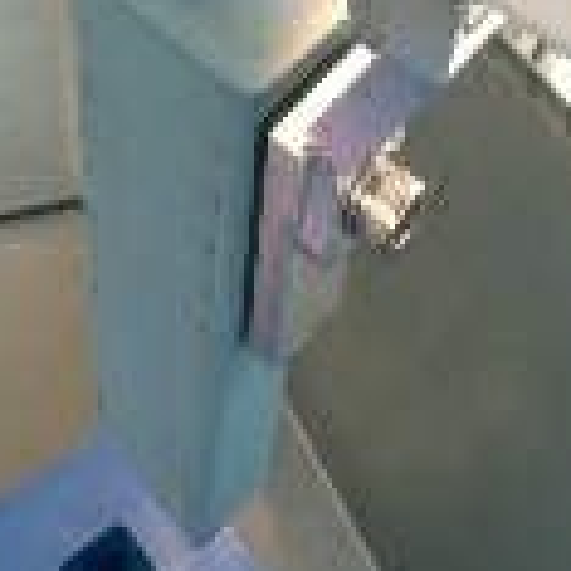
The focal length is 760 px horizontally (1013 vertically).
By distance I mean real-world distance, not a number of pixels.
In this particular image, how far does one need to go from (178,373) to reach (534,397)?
18.5 cm

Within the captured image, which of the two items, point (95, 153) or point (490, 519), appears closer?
point (95, 153)

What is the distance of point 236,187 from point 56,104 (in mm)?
309

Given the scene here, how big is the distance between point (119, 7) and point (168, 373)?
58mm

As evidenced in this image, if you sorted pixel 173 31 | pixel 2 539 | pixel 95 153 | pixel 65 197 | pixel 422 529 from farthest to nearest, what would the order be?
pixel 65 197
pixel 422 529
pixel 2 539
pixel 95 153
pixel 173 31

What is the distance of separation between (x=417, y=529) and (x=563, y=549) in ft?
0.193

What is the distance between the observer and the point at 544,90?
0.299 meters

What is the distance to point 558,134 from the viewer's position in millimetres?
294

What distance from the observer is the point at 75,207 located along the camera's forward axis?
0.404 meters

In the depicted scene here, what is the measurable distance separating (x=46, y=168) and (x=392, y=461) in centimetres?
20.9

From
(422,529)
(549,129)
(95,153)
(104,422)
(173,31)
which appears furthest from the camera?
(422,529)

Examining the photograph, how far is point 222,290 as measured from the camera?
131mm

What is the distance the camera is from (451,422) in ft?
1.041

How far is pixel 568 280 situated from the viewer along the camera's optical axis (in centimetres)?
28.9

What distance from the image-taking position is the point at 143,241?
13.7cm

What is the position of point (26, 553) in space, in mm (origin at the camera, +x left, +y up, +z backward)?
(83, -65, -231)

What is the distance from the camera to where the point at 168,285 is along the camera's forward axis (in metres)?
0.139

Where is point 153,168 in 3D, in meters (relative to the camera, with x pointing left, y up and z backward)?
(0.022, 0.015, -0.127)

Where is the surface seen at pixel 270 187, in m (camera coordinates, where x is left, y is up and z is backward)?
(0.003, 0.011, -0.116)

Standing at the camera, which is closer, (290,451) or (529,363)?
(529,363)

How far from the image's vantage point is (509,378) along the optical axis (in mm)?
302

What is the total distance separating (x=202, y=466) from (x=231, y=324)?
1.30 inches

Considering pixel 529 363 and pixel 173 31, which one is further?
pixel 529 363
